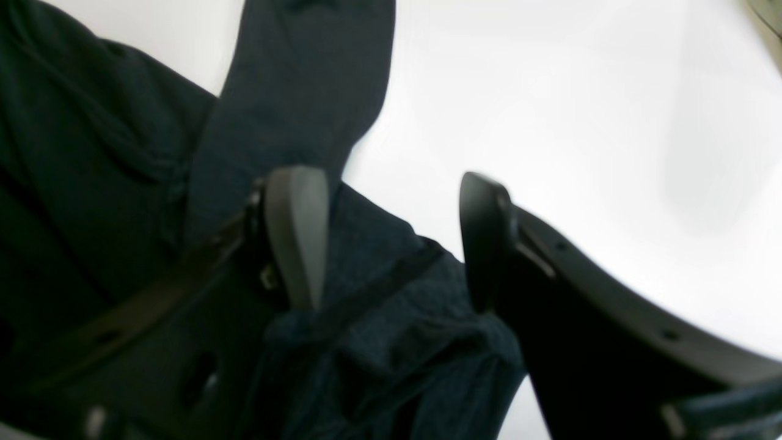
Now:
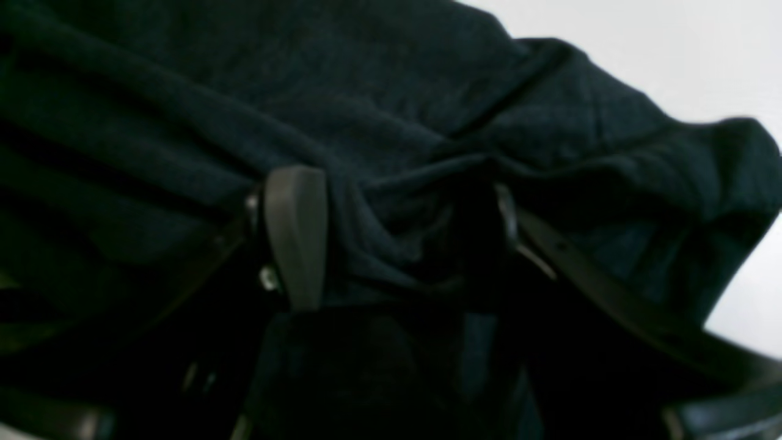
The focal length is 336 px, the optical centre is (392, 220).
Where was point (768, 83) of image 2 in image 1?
hidden
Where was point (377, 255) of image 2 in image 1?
[332, 355]
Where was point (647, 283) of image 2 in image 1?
[486, 377]
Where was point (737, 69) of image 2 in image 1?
hidden
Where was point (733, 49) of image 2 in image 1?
hidden
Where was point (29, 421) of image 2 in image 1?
on the gripper
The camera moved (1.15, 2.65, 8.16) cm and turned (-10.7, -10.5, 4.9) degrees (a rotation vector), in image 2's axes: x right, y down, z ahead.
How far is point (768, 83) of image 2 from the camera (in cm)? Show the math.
Same point in image 1: hidden, so can't triangulate
Depth by eye ≈ 11.6 cm
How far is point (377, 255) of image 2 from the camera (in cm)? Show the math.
Same point in image 1: (332, 355)
Lens distortion: small
With the camera's turn undone = (332, 355) rotated by (10.7, 10.5, -4.9) degrees = (404, 287)
Parallax in y = 287 − 255 = 32 px
Pixels from centre = 287 − 220 = 67 px
Depth = (focal length × move down − pixels from centre × move ahead) ÷ parallax = (336 × 2.65 − 67 × 8.16) ÷ 32 = (890.4 − 546.72) ÷ 32 = 343.68 ÷ 32 = 10.7 cm
